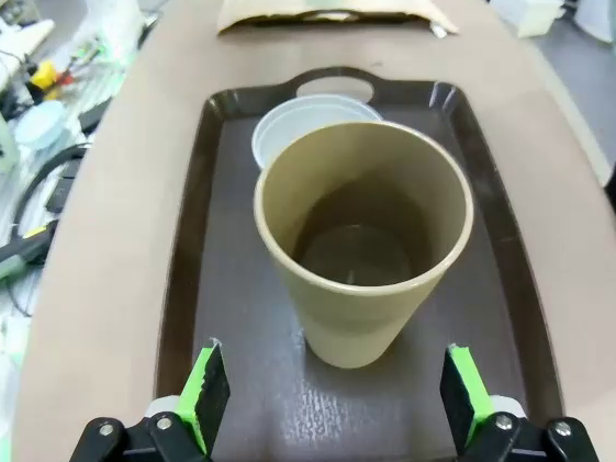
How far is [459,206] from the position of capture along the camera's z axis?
0.512 ft

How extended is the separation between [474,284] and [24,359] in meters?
0.404

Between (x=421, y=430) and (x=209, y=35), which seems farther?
(x=209, y=35)

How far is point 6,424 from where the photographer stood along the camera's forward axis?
359mm

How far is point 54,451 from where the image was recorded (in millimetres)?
242

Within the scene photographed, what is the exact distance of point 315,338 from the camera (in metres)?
0.224

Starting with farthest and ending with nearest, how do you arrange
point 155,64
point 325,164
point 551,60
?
point 551,60 > point 155,64 > point 325,164

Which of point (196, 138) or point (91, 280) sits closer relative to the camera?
point (91, 280)

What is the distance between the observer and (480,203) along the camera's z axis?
1.120ft

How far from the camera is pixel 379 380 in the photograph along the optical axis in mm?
266

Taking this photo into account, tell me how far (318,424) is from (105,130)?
16.33 inches

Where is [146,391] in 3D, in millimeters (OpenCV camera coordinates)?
(-125, 121, 272)

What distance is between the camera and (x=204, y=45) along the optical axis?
53.0 centimetres

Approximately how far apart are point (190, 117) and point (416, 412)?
15.06 inches

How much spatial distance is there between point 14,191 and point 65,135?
148 millimetres

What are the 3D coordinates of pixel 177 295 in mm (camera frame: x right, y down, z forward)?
(-101, 49, 294)

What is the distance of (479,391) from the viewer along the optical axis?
99 mm

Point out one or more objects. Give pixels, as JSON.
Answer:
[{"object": "tan-brown cup", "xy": [364, 246]}]
